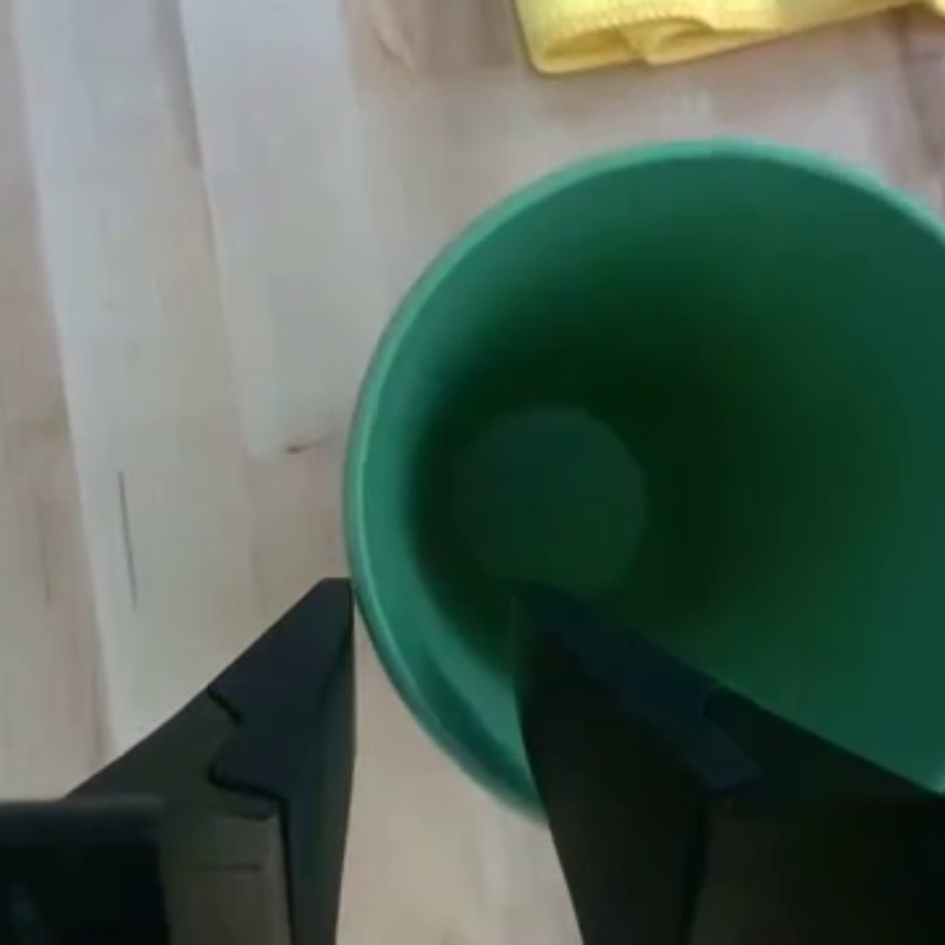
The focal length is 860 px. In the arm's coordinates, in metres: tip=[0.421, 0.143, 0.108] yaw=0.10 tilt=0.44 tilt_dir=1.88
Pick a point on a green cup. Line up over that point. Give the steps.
Green cup: at (710, 421)
Going straight down, the gripper lands at: (453, 578)
Error right in the image ≈ 0.050 m
Error up in the image ≈ 0.032 m
Image right, in the arm's axes = (cos(yaw), sin(yaw)) = (cos(0.10), sin(0.10)) = (0.995, 0.100)
Image up, in the arm's axes = (-sin(yaw), cos(yaw)) = (-0.100, 0.995)
Move = error right × image right + error up × image up = 0.050 × (0.995, 0.100) + 0.032 × (-0.100, 0.995) = (0.047, 0.037) m
Goal = tip + move = (0.421, 0.143) + (0.047, 0.037) = (0.468, 0.180) m
Distance to move = √(0.047² + 0.037²) = 0.060 m
Lined up already (within 0.02 m)? 0.060 ≥ 0.02, so no
